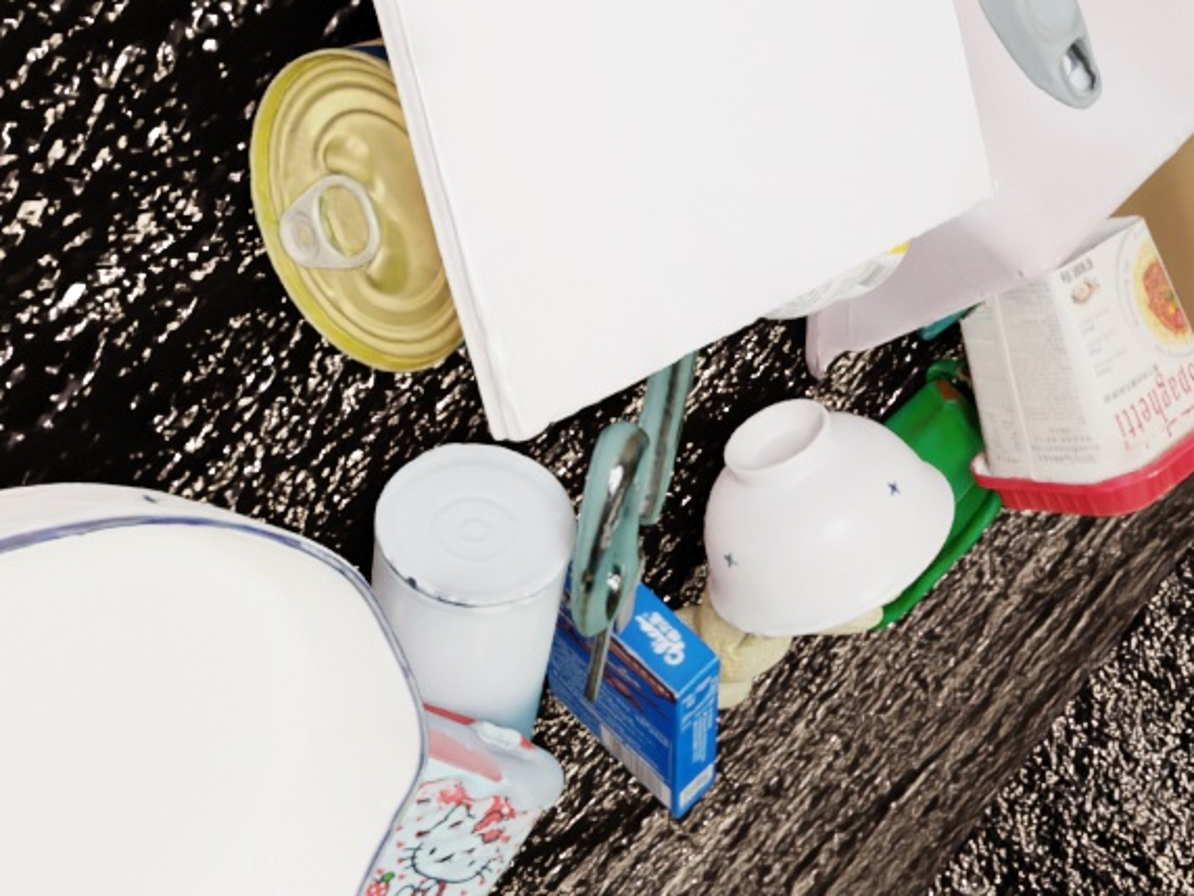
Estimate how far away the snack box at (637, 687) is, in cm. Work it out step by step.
Endpoints: (559, 614), (716, 775)
Physical span ≈ 9.4 cm
Span in the image = √((716 − 559)² + (775 − 614)²) = 225 px
Focal length ≈ 1920 px
Depth = focal length × physical span ÷ span in the image = 1920 × 9.4 ÷ 225 = 80.2 cm
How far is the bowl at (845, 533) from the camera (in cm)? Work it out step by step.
Endpoints: (704, 517), (954, 517)
Physical span ≈ 11.0 cm
Span in the image = 954 − 704 = 250 px
Depth = focal length × physical span ÷ span in the image = 1920 × 11.0 ÷ 250 = 84.5 cm
